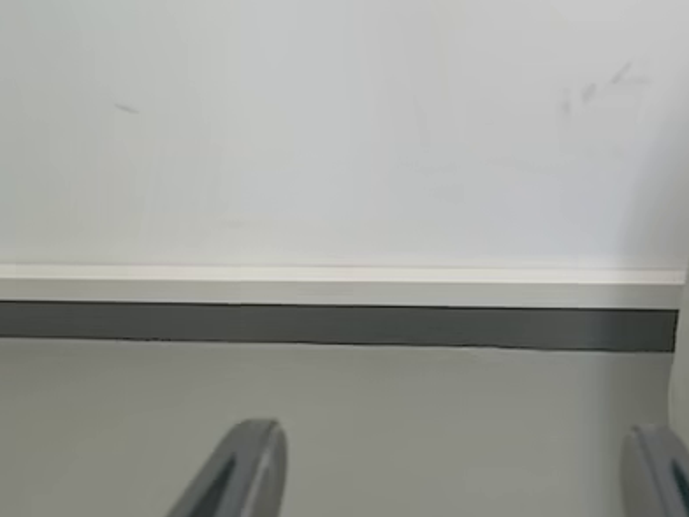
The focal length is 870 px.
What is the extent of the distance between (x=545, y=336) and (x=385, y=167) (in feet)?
0.585

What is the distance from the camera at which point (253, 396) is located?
0.650 m

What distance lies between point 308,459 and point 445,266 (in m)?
0.168

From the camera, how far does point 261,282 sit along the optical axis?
0.643 metres

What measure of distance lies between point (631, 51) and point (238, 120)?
0.247m

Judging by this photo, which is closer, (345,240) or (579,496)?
(579,496)

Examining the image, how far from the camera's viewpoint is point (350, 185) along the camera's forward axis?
59.2cm

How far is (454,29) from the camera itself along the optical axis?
0.512 metres

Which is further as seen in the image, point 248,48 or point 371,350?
point 371,350

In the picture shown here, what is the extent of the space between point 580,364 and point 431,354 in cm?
11.5

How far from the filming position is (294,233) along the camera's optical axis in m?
0.626

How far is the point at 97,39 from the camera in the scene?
0.565 metres

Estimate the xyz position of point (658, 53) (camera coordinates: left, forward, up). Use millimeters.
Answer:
(-181, 495, 118)

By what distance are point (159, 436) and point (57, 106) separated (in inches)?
9.13

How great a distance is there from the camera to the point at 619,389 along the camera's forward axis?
0.601 m

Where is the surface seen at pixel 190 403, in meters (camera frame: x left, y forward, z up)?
(0.114, 0.654, -0.110)

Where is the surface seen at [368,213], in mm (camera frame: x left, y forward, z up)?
(-18, 604, 30)

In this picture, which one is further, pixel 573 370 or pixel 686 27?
pixel 573 370

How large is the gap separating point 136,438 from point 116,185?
0.179 meters

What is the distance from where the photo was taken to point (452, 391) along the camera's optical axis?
62.5 cm

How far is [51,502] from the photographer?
1.964 ft
